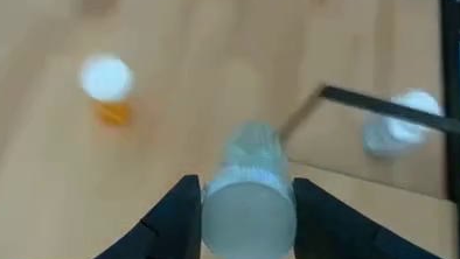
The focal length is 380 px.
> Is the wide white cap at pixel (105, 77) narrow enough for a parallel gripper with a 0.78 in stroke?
no
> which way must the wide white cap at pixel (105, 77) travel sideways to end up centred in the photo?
right
